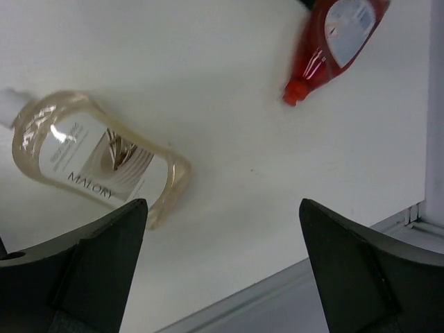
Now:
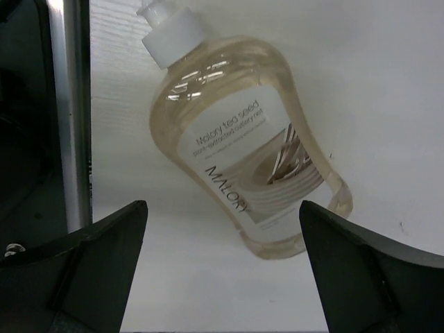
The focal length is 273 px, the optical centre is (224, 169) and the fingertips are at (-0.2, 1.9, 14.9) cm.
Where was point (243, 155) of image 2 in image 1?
[86, 157]
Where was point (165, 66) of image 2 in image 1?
[11, 126]
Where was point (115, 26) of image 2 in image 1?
out of view
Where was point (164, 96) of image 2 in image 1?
[18, 143]
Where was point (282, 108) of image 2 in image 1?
[95, 121]
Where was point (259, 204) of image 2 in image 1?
[118, 186]
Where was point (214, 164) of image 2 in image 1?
[70, 171]
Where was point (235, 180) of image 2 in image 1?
[91, 176]
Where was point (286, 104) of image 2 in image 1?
[98, 117]
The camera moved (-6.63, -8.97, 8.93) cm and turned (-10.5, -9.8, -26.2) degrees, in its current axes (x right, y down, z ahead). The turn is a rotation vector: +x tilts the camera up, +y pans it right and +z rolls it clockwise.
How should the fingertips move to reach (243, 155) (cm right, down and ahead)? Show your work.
Match in image 1: (86, 157)
Lens distortion: small
With the camera's turn undone = (86, 157) rotated by (10.5, 9.8, 26.2) degrees = (164, 61)
Disparity in y = 61 - 155 = -94 px
Pixels from centre = 61 - 169 = -108 px
Depth = (focal length * move down - pixels from centre * move ahead) / disparity = (273 * (-8.97) - (-108) * 8.93) / (-94) = (-2448.81 - (-964.44)) / (-94) = -1484.37 / (-94) = 15.8 cm
Right of the camera = (x - centre x) * depth / focal length = (243 - 224) * 15.8 / 273 = 1.1 cm
Down from the camera = (y - centre y) * depth / focal length = (155 - 169) * 15.8 / 273 = -0.8 cm
From the fingertips = (right, down, depth) - fingertips = (1.1, -0.8, 15.8) - (-0.2, 1.9, 14.9) = (1.3, -2.7, 0.9) cm
Between the fingers? no
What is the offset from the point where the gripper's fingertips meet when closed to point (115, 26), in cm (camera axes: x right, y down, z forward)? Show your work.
Match in image 1: out of view, so can't triangulate
Estimated depth: about 16.3 cm
Right of the camera: about -6.6 cm
Down from the camera: about -8.7 cm
From the fingertips = (right, down, depth) - fingertips = (-6.6, -8.7, 16.3) - (-0.2, 1.9, 14.9) = (-6.4, -10.6, 1.4) cm
Between the fingers? no
